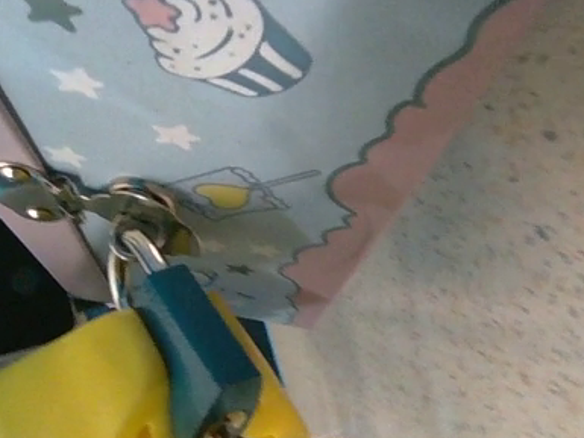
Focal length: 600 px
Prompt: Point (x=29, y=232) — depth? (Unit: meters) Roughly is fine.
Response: 0.12 m.

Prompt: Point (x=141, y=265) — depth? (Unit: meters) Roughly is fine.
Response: 0.10 m.

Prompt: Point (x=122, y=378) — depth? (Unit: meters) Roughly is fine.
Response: 0.09 m.

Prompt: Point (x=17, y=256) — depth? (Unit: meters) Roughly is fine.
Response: 0.17 m.

